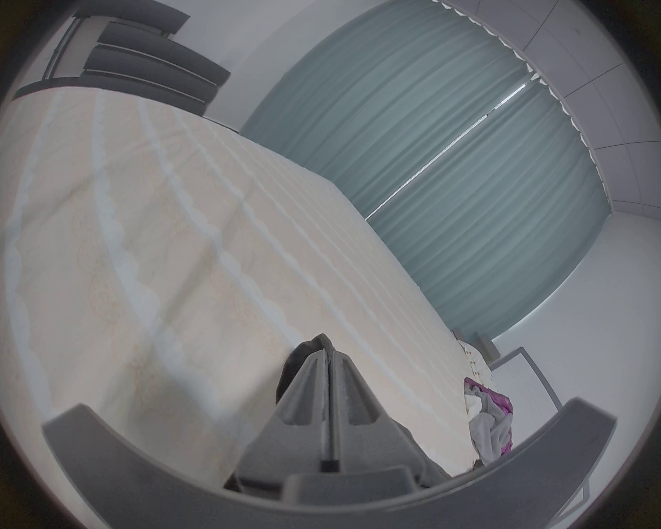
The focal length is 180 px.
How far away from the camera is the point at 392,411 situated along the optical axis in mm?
161

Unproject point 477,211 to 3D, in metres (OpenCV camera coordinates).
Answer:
(1.164, -0.412, 1.123)

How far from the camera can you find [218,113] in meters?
1.21

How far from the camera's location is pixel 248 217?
0.637 feet

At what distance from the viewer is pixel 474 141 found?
3.176 feet

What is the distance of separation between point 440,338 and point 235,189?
80.1 cm

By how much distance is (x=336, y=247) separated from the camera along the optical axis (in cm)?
34.8

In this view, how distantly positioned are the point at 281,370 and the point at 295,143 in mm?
1796

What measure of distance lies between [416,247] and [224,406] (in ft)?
4.95

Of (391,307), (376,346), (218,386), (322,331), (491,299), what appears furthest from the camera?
(491,299)

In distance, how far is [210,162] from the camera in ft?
0.65

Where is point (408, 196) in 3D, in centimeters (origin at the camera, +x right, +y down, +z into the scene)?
(61.1, -52.6, 127.4)

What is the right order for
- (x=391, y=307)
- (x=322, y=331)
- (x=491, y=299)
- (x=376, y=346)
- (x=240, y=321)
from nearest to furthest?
1. (x=240, y=321)
2. (x=322, y=331)
3. (x=376, y=346)
4. (x=391, y=307)
5. (x=491, y=299)

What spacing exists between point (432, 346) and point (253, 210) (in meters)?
0.57

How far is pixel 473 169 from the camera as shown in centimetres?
104.2

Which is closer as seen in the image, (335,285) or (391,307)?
(335,285)

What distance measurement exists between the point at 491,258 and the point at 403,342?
150.0cm

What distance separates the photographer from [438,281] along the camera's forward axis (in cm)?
137.4

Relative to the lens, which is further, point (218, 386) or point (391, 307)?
point (391, 307)

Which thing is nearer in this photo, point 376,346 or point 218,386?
point 218,386

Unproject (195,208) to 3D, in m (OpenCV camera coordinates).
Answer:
(-0.124, -0.052, 0.137)

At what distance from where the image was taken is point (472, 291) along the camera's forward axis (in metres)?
1.30

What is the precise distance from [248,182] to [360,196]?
4.192 feet
